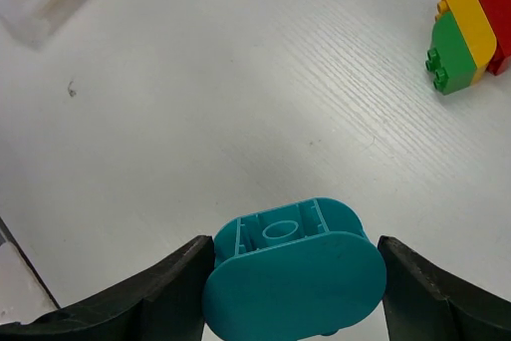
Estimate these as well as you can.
(1) How wide should I open the fingers to get around the teal-blue rounded plastic brick? Roughly is fine. Don't use digits.
Solution: six centimetres
(2) Can you tell how far the teal-blue rounded plastic brick is from the camera? Roughly is fine. Don't use digits.
Solution: thirteen centimetres
